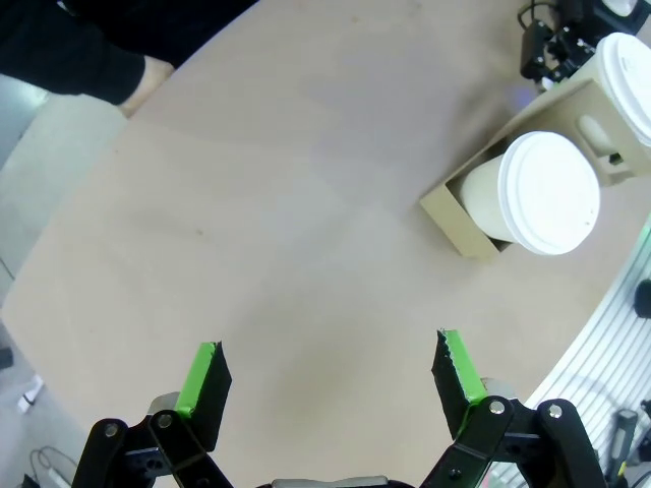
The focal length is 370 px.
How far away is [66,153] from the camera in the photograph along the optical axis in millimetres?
1307

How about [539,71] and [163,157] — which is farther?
[163,157]

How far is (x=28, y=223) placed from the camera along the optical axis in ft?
4.251

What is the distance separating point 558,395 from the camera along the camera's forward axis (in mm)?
534

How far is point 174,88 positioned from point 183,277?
9.00 inches

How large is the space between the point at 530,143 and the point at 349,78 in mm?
246

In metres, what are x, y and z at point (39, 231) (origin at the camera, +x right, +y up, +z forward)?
(-1.274, 0.081, 1.293)

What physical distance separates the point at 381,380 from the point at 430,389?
60 millimetres

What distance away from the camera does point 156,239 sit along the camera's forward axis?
39.2 cm

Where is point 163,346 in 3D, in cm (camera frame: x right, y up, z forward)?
(-18.7, -11.2, 38.9)

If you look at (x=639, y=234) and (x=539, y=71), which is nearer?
(x=539, y=71)

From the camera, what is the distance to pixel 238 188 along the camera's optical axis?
1.294 feet

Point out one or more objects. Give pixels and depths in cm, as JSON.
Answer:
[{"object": "carrier", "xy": [455, 218], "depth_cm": 34.0}]

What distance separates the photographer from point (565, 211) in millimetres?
222

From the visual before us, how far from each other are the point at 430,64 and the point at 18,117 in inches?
77.42

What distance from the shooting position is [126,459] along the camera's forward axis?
80 mm

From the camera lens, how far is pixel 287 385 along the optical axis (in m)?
0.390
